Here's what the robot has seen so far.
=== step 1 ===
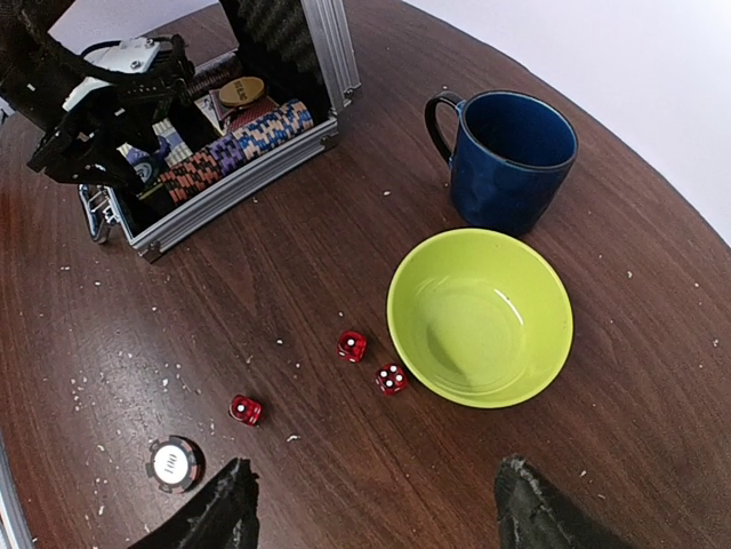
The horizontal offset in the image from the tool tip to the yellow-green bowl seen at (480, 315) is 2.8 inches to the right.
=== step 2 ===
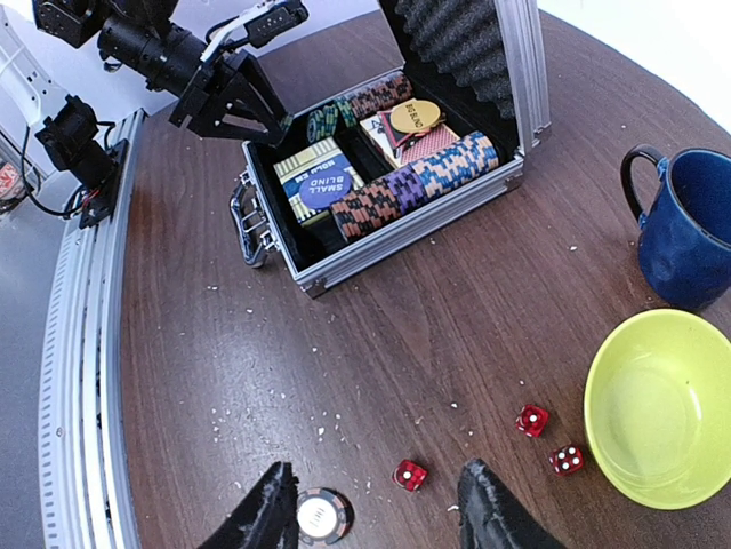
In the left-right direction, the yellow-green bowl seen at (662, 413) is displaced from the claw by 7.2 inches to the right.
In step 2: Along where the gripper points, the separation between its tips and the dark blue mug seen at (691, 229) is 4.1 inches.
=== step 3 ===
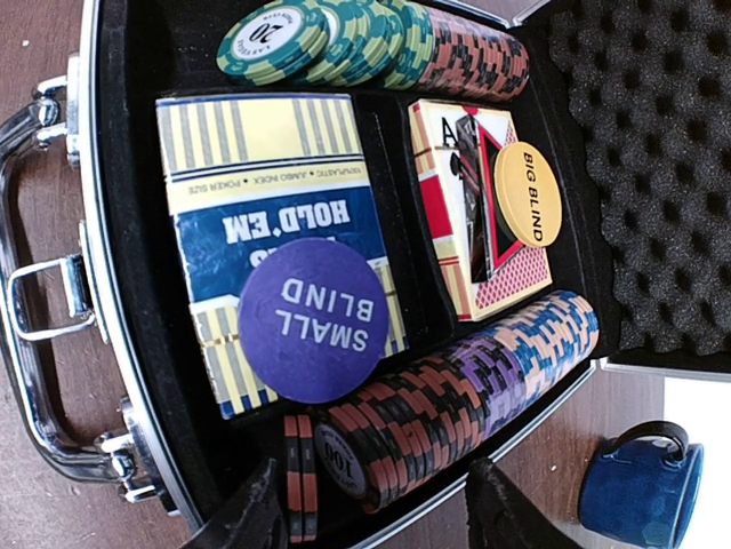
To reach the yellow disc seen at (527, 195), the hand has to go right.
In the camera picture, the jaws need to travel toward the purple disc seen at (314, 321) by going up.
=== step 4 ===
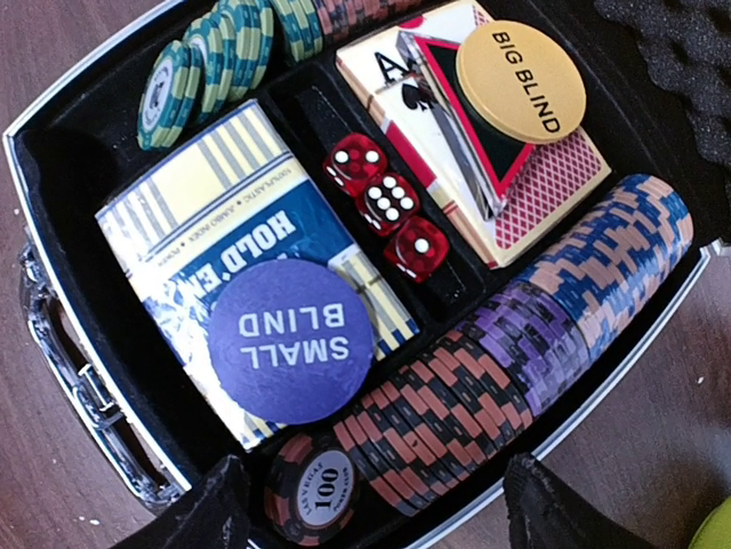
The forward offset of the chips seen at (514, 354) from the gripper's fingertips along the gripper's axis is 0.7 inches.
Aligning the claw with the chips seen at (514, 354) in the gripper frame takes 1.4 inches to the right and 1.1 inches up.
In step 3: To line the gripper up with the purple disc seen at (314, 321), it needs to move 0.7 inches to the left.
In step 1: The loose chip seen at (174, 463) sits 7.5 inches from the gripper's fingertips.
